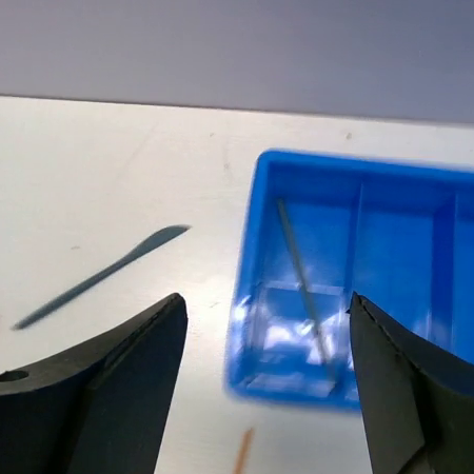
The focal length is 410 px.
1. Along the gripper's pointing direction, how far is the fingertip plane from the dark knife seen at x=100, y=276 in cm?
Approximately 16.1 cm.
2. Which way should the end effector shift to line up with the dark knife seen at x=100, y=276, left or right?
That's left.
